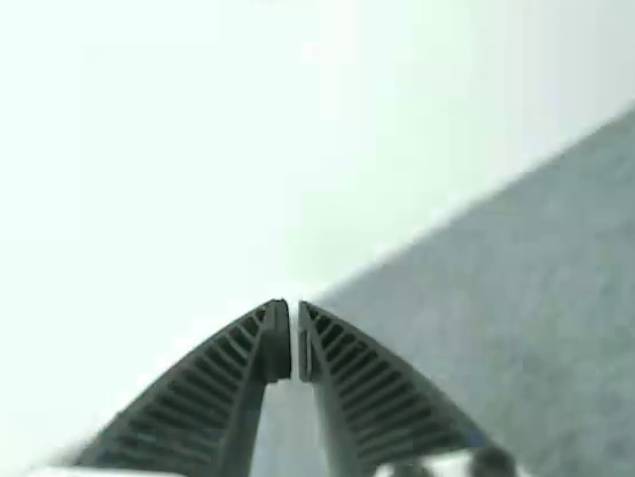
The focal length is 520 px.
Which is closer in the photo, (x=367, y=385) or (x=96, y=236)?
(x=367, y=385)

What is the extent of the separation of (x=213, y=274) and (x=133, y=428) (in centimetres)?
47.6

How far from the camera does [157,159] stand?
0.474 meters

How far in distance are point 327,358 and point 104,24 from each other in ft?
1.292

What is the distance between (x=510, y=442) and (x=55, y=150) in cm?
43.6

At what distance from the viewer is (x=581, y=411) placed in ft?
1.321

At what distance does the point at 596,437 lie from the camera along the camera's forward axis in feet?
1.264

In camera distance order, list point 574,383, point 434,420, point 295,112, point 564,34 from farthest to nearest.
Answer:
point 564,34 > point 295,112 > point 574,383 > point 434,420

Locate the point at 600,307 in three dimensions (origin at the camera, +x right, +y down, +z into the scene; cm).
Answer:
(25.0, 6.1, 46.1)

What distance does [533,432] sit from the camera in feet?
1.327

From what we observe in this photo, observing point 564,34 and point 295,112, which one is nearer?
point 295,112

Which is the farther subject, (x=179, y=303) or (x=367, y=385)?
(x=179, y=303)

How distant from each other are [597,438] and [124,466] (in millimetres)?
400

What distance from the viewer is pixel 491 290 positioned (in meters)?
0.520

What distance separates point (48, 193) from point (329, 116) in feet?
0.888

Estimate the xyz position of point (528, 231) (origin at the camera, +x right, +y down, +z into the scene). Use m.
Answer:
(0.228, -0.008, 0.559)

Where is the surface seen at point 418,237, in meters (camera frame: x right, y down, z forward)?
(0.121, -0.001, 0.617)

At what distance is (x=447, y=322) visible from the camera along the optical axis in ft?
1.672

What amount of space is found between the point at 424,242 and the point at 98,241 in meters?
0.352

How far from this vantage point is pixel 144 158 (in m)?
0.469

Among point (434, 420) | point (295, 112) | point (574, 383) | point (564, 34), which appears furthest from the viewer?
point (564, 34)

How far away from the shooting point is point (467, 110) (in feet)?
1.942

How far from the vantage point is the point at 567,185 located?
0.590 m
